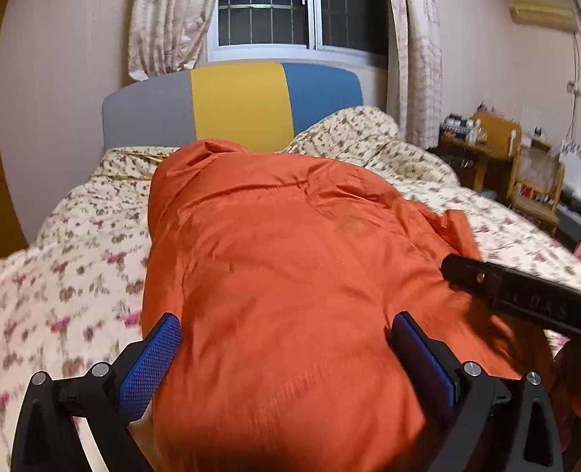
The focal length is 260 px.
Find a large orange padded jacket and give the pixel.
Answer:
(287, 266)

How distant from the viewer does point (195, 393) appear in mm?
79

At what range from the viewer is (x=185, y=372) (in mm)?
87

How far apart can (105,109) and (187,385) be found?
1112 mm

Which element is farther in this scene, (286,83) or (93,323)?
(286,83)

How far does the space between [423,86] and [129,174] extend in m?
1.490

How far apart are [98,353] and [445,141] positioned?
1.830 meters

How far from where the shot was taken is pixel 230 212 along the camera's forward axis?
0.160 metres

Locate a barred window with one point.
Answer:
[304, 9]

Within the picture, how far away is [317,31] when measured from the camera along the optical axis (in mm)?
1124

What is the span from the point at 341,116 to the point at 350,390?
1139 mm

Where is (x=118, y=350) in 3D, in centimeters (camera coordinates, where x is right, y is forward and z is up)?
(-15.1, 17.2, -9.9)

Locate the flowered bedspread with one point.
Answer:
(46, 300)

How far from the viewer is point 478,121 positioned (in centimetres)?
148.2

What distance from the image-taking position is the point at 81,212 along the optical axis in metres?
0.501

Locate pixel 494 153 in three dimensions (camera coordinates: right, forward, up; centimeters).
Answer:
(126.6, 116.2, 53.0)

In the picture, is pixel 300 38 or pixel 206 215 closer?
pixel 206 215

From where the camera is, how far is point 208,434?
6.8cm

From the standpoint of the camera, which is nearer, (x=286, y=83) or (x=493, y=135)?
(x=286, y=83)

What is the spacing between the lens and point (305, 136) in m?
0.971
